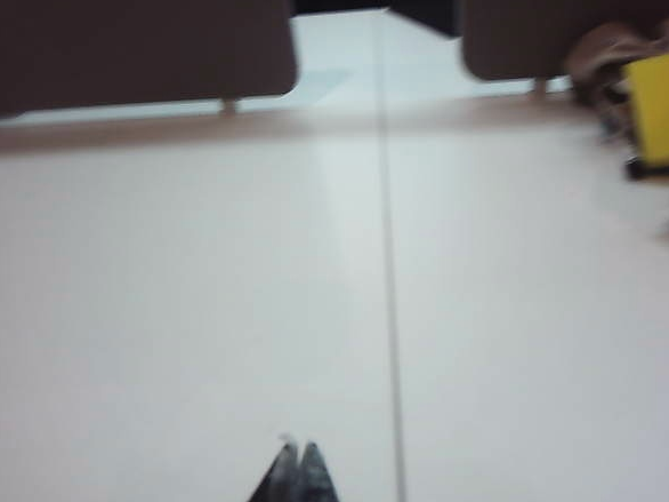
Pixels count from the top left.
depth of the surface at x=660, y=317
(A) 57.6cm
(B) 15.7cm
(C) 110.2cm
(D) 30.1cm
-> (D)
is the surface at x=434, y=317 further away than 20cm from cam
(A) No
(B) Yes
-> (B)
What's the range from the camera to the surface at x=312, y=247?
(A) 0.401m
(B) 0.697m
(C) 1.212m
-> (A)
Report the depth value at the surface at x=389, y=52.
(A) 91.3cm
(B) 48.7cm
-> (A)
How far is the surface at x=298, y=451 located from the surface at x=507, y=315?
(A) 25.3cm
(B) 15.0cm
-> (B)
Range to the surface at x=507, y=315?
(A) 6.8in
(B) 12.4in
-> (B)
